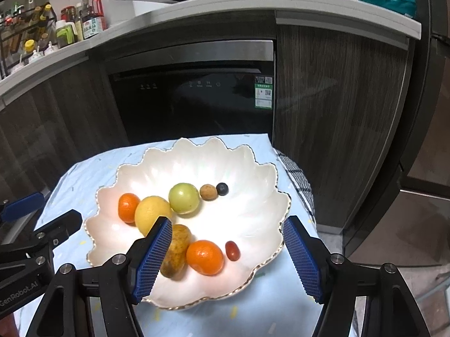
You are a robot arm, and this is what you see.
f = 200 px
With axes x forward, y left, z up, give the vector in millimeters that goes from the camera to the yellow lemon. 252, 102, -57
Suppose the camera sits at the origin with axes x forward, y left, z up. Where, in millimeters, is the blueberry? 321, 10, -35
